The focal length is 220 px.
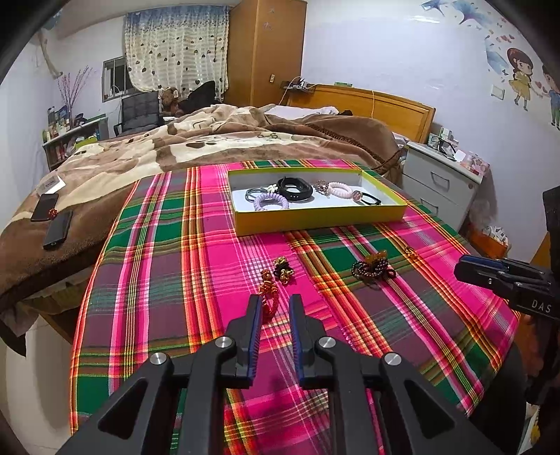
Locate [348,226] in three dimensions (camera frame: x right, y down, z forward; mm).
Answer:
(104, -27, 301)

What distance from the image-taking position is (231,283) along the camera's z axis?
0.674 ft

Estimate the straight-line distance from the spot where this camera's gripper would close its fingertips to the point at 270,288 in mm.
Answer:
67

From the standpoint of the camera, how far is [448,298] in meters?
0.20

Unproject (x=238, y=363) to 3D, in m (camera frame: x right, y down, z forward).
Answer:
(-0.014, 0.043, 0.069)

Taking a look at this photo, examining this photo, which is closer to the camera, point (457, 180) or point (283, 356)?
point (283, 356)

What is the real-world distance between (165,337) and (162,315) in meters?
0.02

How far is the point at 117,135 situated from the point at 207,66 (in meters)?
1.33

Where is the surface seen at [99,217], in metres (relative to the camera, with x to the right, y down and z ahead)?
(-0.420, -0.065, 0.377)

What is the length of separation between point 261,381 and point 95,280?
21.2 centimetres

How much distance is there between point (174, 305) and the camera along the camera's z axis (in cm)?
17.6

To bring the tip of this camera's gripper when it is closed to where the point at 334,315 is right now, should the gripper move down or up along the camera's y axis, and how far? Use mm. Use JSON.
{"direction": "down", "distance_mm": 30}

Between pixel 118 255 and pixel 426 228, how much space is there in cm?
48.8

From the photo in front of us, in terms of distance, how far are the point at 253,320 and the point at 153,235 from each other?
223 millimetres

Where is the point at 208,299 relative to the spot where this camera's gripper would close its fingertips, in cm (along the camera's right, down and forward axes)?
(-6.4, 1.5, 5.7)

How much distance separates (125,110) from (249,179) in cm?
244.5

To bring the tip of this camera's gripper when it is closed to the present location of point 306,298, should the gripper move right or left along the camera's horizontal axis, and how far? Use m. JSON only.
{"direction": "right", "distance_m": 0.027}

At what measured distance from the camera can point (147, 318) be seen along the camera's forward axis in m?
0.16

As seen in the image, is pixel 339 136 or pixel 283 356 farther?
pixel 339 136

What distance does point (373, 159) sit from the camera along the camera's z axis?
82.2 cm

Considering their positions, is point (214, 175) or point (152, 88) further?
point (152, 88)

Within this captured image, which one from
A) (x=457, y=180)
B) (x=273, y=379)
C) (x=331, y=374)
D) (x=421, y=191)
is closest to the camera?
(x=331, y=374)

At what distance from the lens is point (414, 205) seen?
39.1cm

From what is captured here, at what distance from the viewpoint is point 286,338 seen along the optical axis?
16.5 centimetres

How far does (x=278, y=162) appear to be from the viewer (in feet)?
1.63

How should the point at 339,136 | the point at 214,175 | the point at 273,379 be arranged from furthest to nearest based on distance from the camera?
1. the point at 339,136
2. the point at 214,175
3. the point at 273,379

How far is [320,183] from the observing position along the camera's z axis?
39.4 centimetres
